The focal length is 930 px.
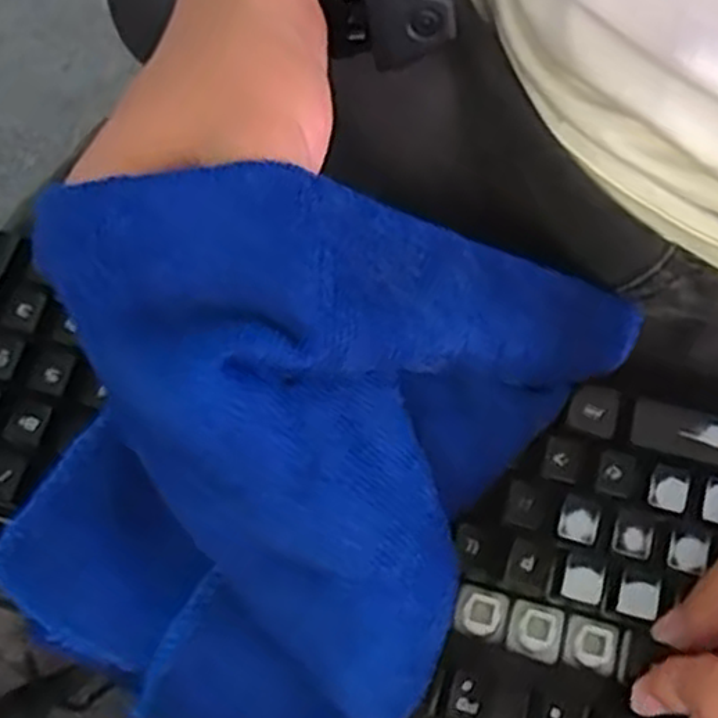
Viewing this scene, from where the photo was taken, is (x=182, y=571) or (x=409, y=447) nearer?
(x=409, y=447)

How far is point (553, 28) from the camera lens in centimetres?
32.2

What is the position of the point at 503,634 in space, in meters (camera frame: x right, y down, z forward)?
(0.049, 0.093, 0.321)

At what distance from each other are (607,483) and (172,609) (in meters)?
0.15

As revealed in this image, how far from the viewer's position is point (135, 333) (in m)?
0.24

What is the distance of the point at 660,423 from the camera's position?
33.3 centimetres

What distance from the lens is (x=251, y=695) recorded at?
292 millimetres

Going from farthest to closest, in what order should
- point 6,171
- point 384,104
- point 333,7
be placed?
1. point 6,171
2. point 384,104
3. point 333,7

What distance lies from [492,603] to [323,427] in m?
0.12

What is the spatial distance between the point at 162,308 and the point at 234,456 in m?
0.04

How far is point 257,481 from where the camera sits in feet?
0.79

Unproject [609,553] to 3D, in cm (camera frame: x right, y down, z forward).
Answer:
(8.5, 6.6, 31.7)

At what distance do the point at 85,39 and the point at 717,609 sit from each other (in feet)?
3.33

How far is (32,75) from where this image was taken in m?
1.08

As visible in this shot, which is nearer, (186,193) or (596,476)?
(186,193)

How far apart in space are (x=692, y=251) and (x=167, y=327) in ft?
0.69

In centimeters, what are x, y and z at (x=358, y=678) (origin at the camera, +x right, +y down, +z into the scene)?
(0.0, 8.8, 26.6)

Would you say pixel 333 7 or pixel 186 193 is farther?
pixel 333 7

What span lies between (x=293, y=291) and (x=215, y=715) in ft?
0.47

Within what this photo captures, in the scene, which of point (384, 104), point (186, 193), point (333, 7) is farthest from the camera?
point (384, 104)

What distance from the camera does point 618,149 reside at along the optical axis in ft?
1.12

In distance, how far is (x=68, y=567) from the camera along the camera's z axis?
0.31m

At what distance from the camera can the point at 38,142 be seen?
3.396 feet
